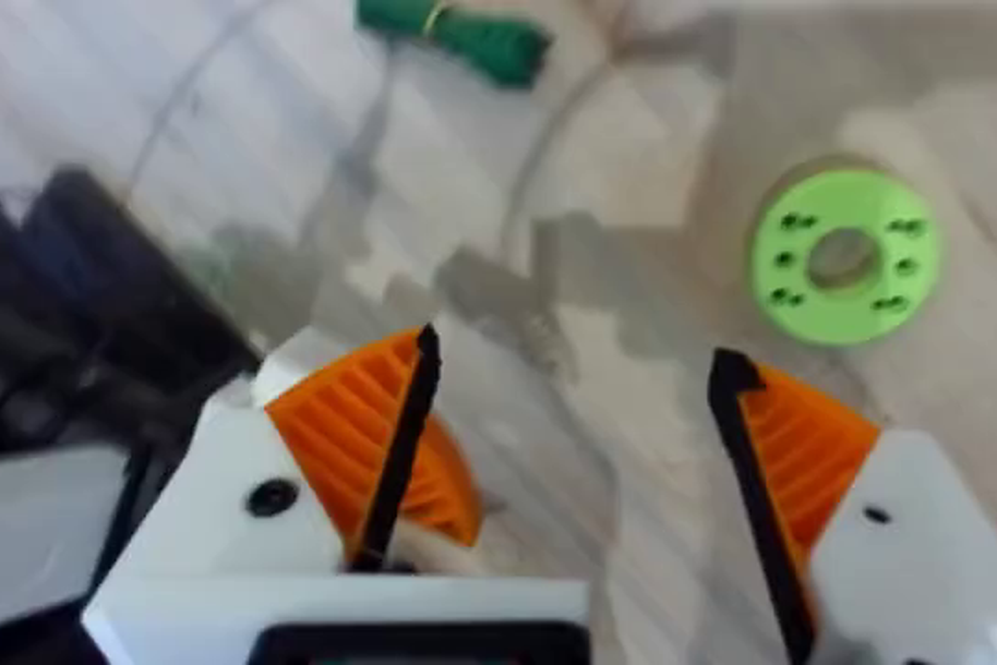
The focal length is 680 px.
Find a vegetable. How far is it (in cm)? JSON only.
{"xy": [456, 30], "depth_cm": 32.8}
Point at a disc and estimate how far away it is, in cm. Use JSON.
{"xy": [842, 253], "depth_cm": 35.0}
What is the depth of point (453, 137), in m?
0.370
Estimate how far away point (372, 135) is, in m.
0.378
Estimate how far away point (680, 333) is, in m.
0.383
